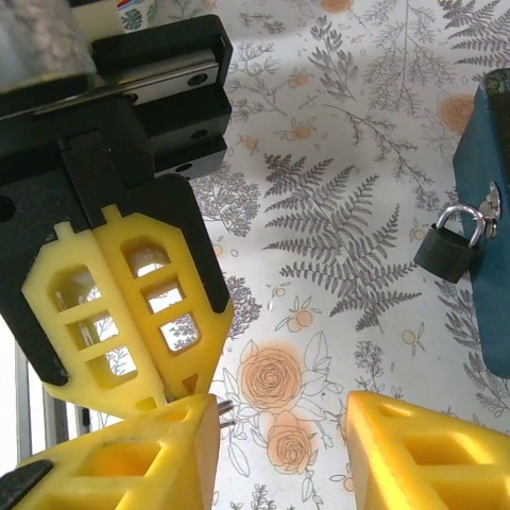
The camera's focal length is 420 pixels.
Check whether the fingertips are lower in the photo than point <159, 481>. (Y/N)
N.
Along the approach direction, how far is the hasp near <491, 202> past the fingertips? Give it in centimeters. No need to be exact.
15 cm.
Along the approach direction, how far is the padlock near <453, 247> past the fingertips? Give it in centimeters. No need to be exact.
16 cm.
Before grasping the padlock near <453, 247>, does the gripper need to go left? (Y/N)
N.
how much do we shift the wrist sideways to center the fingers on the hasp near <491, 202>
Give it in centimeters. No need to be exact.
Right: 12 cm.
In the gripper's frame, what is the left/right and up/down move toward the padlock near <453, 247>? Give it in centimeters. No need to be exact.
Right: 11 cm; down: 3 cm.
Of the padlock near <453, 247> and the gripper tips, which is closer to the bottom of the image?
The gripper tips.
